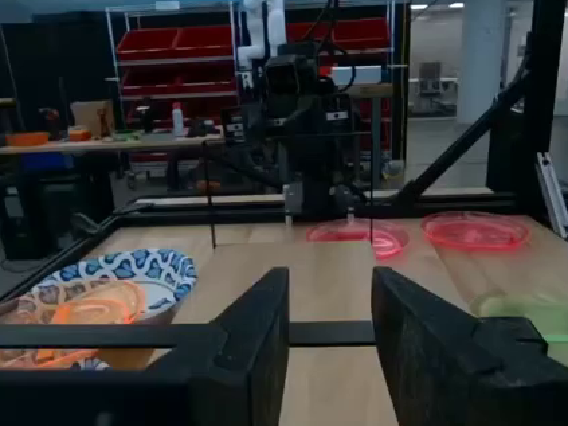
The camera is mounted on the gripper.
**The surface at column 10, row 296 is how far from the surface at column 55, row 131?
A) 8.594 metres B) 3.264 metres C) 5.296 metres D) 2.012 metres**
B)

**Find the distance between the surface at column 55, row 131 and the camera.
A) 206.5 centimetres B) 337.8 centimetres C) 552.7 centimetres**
B)

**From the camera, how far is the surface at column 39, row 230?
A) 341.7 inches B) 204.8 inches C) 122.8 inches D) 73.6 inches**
C)

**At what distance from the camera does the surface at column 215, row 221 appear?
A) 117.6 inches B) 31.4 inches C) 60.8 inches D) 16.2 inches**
B)

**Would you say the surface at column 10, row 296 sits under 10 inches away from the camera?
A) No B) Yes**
A)

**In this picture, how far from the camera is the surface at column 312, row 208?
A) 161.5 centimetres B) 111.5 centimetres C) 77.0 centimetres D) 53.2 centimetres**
C)

